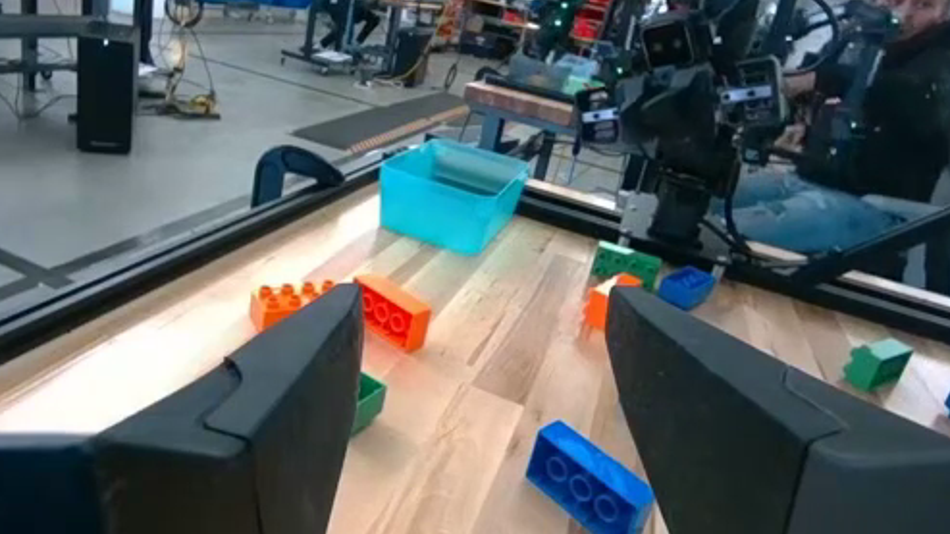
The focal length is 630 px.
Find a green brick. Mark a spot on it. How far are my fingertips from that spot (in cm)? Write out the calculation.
Where the fingertips would meet: at (497, 317), depth ≈ 11.0 cm
Green brick: at (617, 259), depth ≈ 65.0 cm
Forward = object depth - fingertip depth = 65.0 - 11.0 = 54.0 cm
Right of the fingertips ≈ 17.5 cm
Down from the fingertips ≈ 3.4 cm
Straight-line distance = sqrt(forward^2 + right^2 + down^2) = sqrt(54.0^2 + 17.5^2 + 3.4^2) = 56.9 cm
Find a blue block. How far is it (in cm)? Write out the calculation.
Location: (579, 475)
Edge pixels: (566, 512), (611, 459)
Apparent size = sqrt((611 - 566)^2 + (512 - 459)^2) = 70 px
True size ≈ 3.7 cm
Distance from the camera = focal length * true size / apparent size = 630 * 3.7 / 70 = 33.3 cm
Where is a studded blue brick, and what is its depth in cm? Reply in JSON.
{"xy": [686, 288], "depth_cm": 61.0}
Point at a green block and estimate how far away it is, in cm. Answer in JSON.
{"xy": [873, 367], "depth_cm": 51.7}
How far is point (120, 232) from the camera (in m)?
2.493
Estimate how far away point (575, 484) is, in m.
0.326
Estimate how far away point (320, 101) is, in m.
5.128
